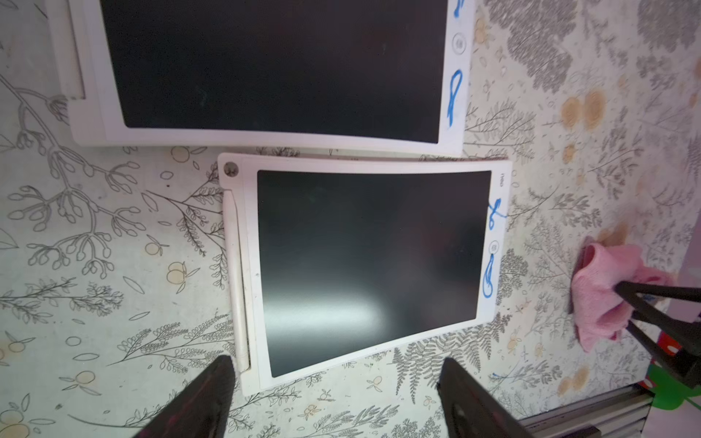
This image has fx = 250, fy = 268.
1. How do the point at 79,374 and the tiny printed word at 501,180 compare, which is closer to the camera?
point at 79,374
2. Which is the more faraway one, the point at 196,335 or the point at 490,265?
point at 490,265
3. Which has more distance from the camera: the point at 525,113 or the point at 264,247?
point at 525,113
4. Please compute the straight-line distance between the tiny printed word at 501,180 and the point at 490,265. Give it in inches. Number only.
3.2
